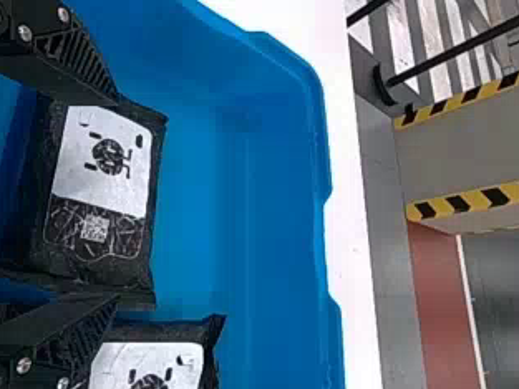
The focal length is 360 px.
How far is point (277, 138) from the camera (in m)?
0.320
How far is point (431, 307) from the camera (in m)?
2.294
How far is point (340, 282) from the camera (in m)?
0.404
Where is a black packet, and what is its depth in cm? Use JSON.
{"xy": [80, 229], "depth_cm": 20.5}
